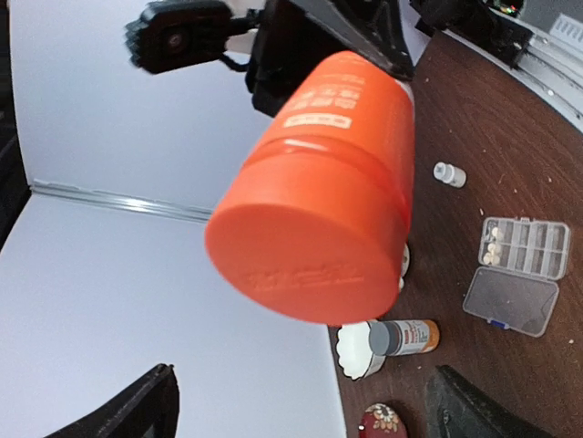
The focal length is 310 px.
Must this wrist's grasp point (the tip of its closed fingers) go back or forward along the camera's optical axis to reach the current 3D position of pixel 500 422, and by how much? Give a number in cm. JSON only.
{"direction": "back", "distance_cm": 3.9}

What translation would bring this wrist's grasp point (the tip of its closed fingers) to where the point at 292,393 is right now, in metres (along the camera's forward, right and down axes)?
(0.574, -0.018, 0.345)

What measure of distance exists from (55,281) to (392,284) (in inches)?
33.80

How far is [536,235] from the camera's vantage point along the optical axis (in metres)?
0.298

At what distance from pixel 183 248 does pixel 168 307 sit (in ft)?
0.633

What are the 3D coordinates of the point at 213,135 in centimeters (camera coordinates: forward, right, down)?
(73.4, -21.9, -23.4)

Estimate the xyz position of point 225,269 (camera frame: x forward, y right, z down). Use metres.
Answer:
(0.083, -0.021, 0.011)

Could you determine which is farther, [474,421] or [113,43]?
[113,43]

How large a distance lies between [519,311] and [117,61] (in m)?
0.861

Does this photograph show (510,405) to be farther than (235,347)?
No

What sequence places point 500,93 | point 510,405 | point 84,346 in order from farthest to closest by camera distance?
1. point 84,346
2. point 500,93
3. point 510,405

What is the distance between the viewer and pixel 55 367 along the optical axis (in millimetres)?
487

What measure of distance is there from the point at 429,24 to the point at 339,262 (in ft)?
1.522

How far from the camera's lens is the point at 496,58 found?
1.222ft

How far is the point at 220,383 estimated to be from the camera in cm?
62.7

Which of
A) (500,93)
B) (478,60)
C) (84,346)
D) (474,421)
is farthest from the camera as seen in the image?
(84,346)

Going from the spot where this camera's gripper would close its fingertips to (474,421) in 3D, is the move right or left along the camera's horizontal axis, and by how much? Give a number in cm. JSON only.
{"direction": "right", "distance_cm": 4.4}

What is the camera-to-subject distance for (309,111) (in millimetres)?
82

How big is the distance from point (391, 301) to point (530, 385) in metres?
0.366

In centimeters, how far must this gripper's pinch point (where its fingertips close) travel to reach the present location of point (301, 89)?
10.2

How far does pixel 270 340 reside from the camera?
74.5 centimetres

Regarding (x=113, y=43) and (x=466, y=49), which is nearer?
(x=466, y=49)

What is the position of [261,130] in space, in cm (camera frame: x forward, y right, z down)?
(74.4, -9.6, -24.7)

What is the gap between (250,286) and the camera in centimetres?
8.6

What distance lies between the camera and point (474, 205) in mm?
413

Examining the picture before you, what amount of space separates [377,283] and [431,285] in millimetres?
458

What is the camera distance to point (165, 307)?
701 millimetres
